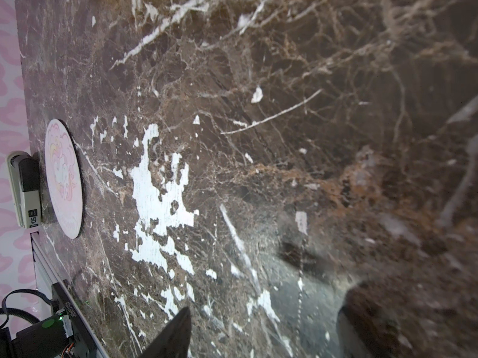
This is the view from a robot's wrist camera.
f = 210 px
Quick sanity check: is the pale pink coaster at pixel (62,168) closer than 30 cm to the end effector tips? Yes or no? no
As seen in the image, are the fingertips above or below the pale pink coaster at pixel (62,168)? below
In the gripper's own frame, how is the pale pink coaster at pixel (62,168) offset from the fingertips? left by 31.7 cm, down by 4.1 cm and forward by 23.1 cm
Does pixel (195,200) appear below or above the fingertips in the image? above
